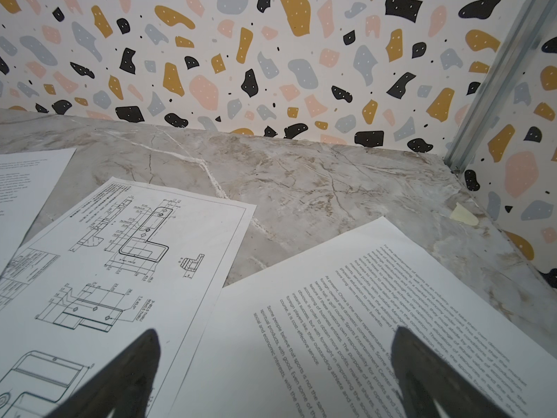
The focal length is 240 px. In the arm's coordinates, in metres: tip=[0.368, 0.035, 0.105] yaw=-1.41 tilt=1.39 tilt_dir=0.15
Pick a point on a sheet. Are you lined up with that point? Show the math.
Sheet: pixel (292, 354)
Spot straight below the gripper: (266, 413)
Gap right in the picture ≈ 0.018 m
Gap up in the picture ≈ 0.032 m
Picture right, in the arm's axes = (cos(yaw), sin(yaw)) = (cos(-1.41), sin(-1.41)) = (0.160, -0.987)
Picture up, in the arm's axes = (-sin(yaw), cos(yaw)) = (0.987, 0.160)
Move = gap right × picture right + gap up × picture up = 0.018 × (0.160, -0.987) + 0.032 × (0.987, 0.160) = (0.034, -0.013) m
Target = tip + move = (0.368, 0.035) + (0.034, -0.013) = (0.402, 0.022) m
Length of the move = √(0.034² + (-0.013)²) = 0.036 m
Lined up (within 0.02 m)? 0.036 ≥ 0.02, so no
